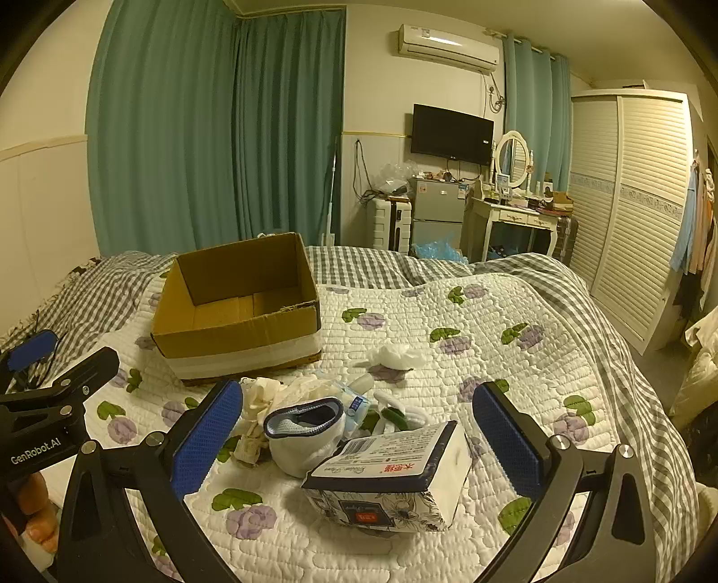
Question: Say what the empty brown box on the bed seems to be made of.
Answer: It seems to be made of cardboard.

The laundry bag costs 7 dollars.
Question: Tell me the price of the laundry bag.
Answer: The laundry bag costs 7 dollars.

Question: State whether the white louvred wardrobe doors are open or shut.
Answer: Shut.

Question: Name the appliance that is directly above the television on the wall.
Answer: An air conditioner.

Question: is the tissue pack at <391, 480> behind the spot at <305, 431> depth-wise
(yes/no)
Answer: No

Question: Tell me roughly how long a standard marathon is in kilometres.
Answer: A standard marathon is about 42.2 kilometres long.

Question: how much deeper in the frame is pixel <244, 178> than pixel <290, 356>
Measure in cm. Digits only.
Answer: 167.4

